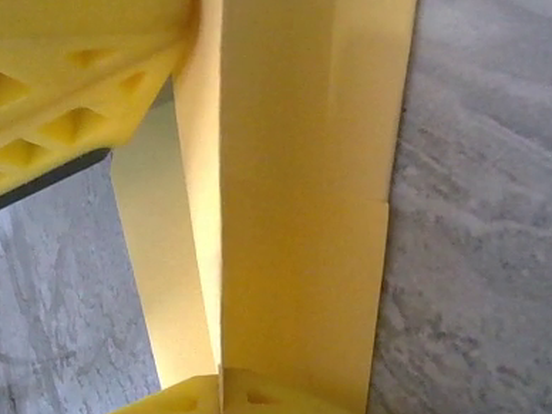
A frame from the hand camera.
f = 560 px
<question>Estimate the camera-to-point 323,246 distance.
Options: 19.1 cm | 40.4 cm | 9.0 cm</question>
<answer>9.0 cm</answer>
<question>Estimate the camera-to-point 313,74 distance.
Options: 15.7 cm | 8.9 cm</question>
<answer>8.9 cm</answer>
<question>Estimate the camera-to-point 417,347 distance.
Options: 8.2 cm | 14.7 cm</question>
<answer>8.2 cm</answer>
